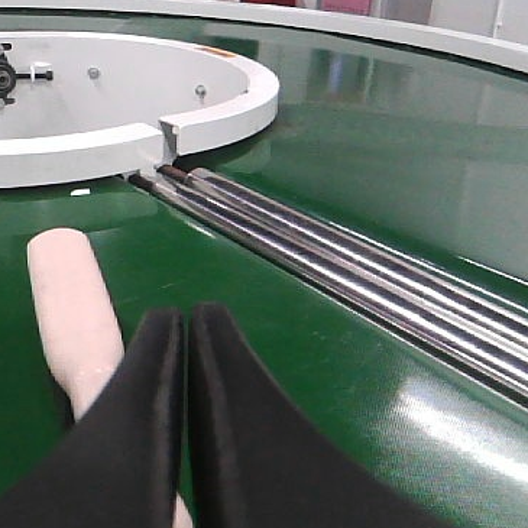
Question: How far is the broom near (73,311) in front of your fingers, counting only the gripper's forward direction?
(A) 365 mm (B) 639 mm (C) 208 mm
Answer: C

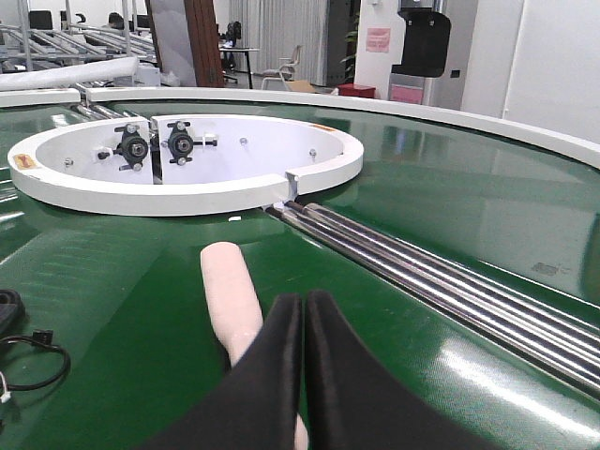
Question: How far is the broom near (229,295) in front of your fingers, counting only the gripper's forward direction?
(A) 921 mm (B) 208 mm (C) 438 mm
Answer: B

